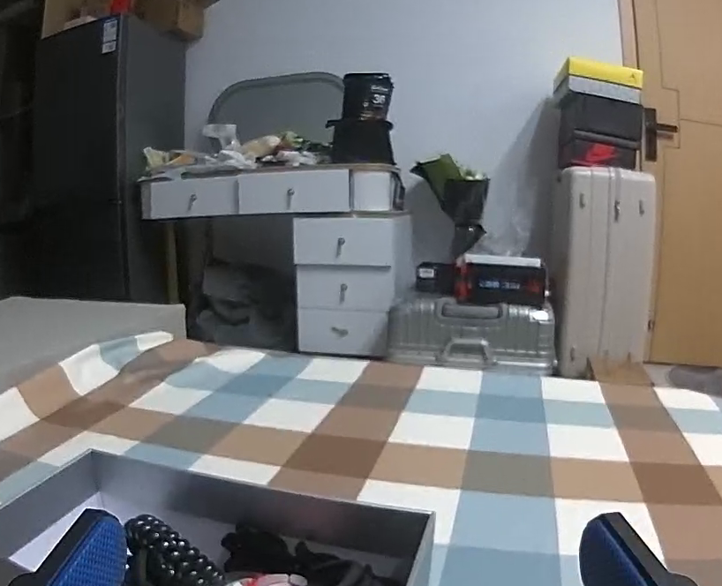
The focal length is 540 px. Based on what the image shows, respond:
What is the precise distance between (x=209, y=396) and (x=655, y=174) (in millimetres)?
2009

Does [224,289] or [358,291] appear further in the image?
[224,289]

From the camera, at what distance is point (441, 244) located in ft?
6.897

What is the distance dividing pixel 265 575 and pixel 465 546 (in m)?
0.126

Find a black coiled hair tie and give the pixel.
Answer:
[169, 560]

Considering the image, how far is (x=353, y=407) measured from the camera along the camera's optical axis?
49.0cm

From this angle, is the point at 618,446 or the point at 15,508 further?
the point at 618,446

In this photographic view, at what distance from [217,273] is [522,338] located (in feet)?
4.051

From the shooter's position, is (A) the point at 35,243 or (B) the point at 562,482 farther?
(A) the point at 35,243

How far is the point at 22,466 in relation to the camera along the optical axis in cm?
35.0

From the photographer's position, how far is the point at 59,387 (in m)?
0.486

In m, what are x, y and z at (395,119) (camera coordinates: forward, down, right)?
(2.122, -0.702, 0.140)

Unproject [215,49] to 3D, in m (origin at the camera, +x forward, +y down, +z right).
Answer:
(2.249, -1.122, -0.648)

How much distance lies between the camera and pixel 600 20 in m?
1.850

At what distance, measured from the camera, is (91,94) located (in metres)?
1.872

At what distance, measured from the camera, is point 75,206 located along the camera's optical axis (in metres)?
1.985

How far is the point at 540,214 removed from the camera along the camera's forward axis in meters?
2.057

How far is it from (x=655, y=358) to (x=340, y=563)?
2.216 m
